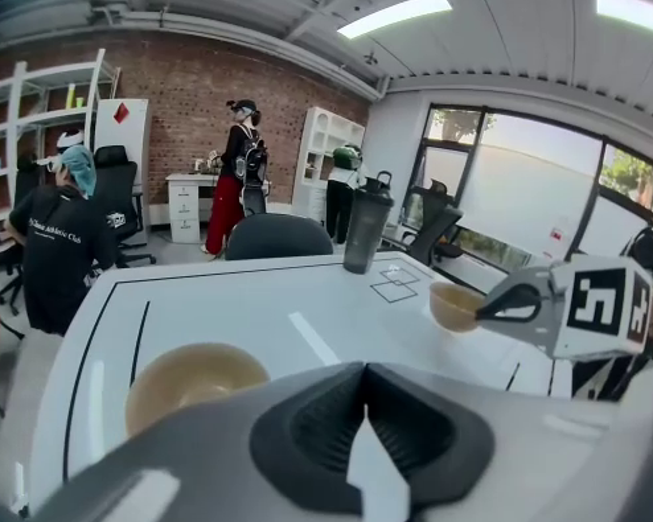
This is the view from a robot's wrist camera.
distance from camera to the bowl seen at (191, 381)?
151 mm.
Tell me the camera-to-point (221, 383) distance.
163 mm.
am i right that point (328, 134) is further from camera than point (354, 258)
Yep.
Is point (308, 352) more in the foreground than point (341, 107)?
Yep.
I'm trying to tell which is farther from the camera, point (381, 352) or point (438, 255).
Point (438, 255).
